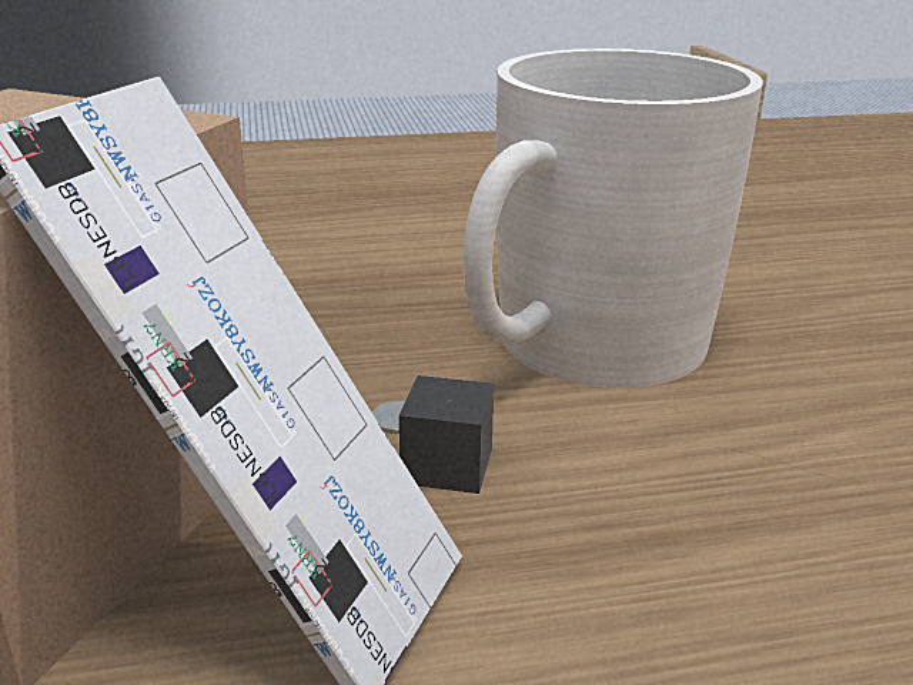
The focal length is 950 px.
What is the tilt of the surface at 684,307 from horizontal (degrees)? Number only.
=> 86
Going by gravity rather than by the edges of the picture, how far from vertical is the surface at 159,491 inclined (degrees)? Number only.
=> 0
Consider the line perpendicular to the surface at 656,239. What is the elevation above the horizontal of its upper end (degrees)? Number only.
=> 2
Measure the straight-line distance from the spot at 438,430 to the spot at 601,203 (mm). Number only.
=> 99
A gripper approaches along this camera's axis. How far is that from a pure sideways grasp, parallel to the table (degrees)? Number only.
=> 27
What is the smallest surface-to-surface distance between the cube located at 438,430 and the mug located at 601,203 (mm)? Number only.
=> 25
